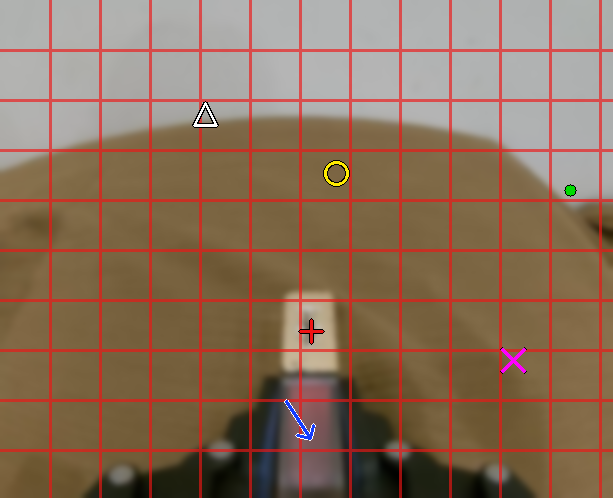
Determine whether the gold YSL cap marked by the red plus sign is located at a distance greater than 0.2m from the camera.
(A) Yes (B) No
(B) No
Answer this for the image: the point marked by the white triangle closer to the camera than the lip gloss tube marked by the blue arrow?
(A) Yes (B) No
(B) No
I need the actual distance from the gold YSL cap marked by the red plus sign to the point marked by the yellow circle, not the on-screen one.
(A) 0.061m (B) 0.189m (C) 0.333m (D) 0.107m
(B) 0.189m
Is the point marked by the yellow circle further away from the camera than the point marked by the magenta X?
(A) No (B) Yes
(B) Yes
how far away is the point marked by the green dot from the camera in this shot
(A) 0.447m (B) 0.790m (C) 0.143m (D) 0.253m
(A) 0.447m
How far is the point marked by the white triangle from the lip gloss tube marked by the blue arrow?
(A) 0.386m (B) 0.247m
(A) 0.386m
